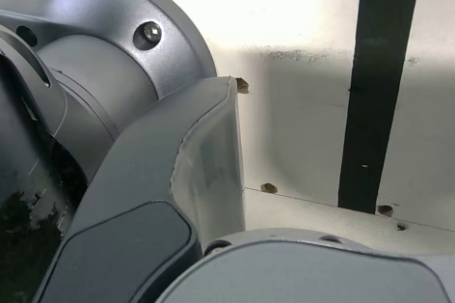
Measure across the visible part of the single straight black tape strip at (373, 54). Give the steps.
Physical span: about 2.0 cm
Edges: (354, 51), (404, 61)
Apparent span = sqrt((404 - 354)^2 + (61 - 51)^2) = 51 px
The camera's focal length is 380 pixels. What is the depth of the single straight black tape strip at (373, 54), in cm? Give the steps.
Distance = focal length * physical span / apparent span = 380 * 2.0 / 51 = 14.9 cm
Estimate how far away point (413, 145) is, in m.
0.174
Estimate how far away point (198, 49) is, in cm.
17.5
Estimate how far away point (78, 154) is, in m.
0.132
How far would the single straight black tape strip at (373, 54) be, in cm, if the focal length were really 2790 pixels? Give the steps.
Distance = focal length * physical span / apparent span = 2790 * 2.0 / 51 = 109.4 cm
